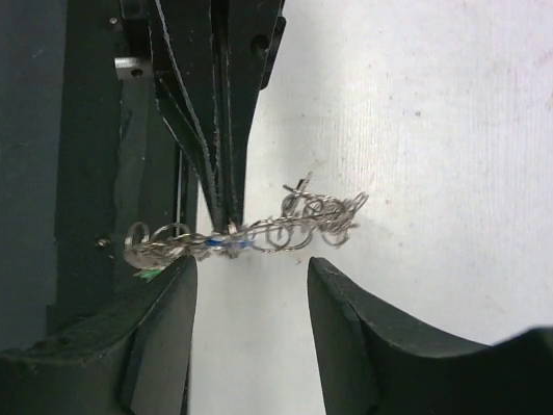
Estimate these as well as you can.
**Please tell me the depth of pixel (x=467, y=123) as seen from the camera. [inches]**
16.3 inches

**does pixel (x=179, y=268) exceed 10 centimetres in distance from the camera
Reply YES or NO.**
YES

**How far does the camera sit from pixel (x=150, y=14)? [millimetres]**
163 millimetres

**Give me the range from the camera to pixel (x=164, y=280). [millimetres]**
117 millimetres

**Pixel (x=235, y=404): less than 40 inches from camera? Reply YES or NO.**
YES

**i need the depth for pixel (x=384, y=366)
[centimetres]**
6.7 centimetres

